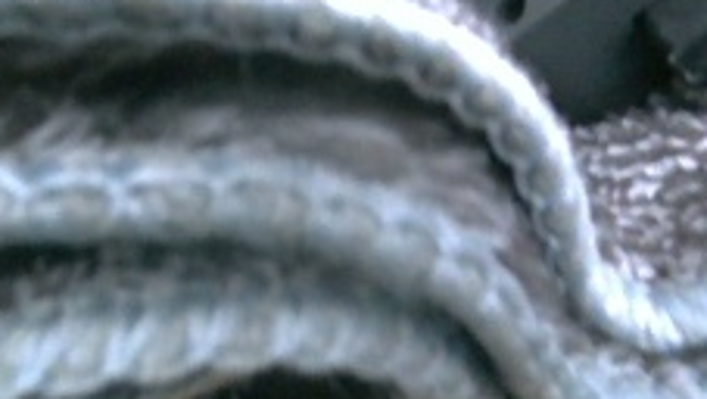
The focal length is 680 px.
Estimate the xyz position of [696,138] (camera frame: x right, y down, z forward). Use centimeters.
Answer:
(3.1, -0.6, 6.2)

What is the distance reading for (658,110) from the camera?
65 mm

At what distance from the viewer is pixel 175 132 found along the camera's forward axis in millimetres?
53

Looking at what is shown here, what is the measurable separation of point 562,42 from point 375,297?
0.030 meters

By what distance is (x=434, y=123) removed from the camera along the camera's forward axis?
55 millimetres

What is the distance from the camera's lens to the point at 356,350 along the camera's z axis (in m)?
0.054

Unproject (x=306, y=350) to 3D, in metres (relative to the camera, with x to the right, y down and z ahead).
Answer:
(-0.004, 0.012, 0.053)

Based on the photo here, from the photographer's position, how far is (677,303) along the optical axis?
0.058 meters

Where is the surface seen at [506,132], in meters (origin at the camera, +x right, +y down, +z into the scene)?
(0.012, -0.005, 0.054)

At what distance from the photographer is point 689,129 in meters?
0.062

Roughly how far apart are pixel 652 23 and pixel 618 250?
21mm

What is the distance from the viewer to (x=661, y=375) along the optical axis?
0.059 metres

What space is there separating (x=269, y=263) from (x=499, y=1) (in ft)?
0.108

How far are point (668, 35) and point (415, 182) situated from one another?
0.090 ft

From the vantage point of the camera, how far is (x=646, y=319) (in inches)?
2.27

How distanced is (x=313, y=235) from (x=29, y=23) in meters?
0.026

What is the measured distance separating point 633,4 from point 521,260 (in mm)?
26

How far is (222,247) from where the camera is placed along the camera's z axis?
54mm
